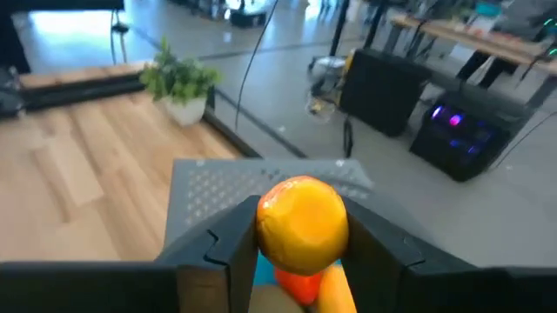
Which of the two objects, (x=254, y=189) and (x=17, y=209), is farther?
(x=17, y=209)

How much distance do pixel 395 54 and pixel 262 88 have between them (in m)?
1.256

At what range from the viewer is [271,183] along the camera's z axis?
326 mm

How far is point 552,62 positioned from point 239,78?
2.555 meters

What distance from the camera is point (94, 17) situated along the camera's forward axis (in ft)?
12.011

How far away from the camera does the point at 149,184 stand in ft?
1.607

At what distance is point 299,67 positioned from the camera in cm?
342.0

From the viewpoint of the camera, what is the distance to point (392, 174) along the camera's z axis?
80.66 inches

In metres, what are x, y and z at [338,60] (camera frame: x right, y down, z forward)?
(0.714, -1.137, 3.276)

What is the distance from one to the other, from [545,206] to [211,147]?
253.9 cm

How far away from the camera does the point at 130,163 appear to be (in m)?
0.522

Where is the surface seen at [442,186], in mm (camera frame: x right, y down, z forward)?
(1196, 204, 2025)

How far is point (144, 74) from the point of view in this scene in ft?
1.824

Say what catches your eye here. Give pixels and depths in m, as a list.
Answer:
- round orange fruit (299, 216): 0.090 m

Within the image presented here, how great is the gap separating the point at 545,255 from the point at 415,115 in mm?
1536

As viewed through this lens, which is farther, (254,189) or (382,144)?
(382,144)

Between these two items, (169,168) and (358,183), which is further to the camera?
(169,168)

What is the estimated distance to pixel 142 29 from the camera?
3.620 meters
